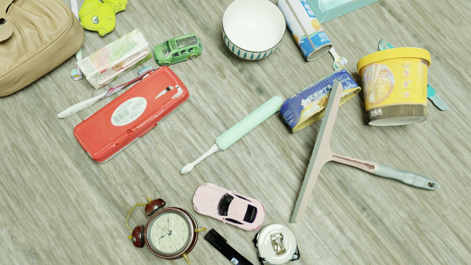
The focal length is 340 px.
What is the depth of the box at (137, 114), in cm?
58.7
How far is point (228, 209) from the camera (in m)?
0.54
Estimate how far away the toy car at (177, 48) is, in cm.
62.4
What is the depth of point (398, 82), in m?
0.54
